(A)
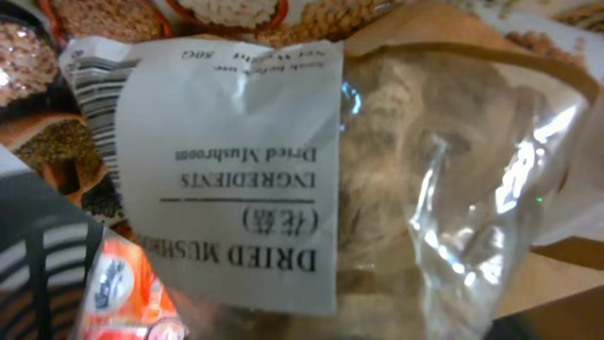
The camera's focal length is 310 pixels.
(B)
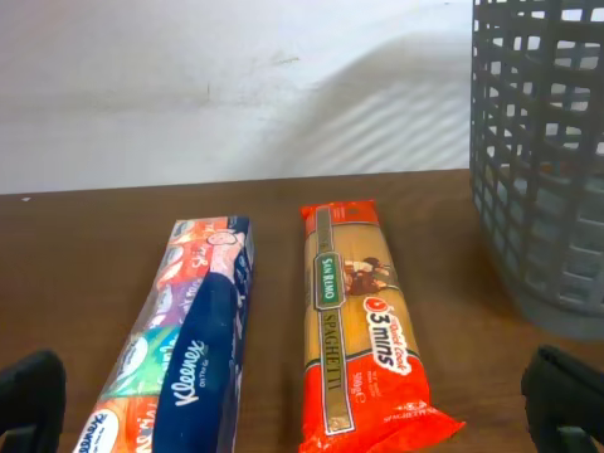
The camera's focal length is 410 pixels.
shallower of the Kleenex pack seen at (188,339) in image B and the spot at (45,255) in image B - the Kleenex pack seen at (188,339) in image B
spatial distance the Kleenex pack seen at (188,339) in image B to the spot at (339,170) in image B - 41 cm
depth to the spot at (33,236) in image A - 19 cm
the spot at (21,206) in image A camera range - 18 cm
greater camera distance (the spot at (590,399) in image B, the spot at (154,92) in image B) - the spot at (154,92) in image B
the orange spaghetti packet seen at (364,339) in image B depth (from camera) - 28 cm
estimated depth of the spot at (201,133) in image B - 59 cm
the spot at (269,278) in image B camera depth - 41 cm
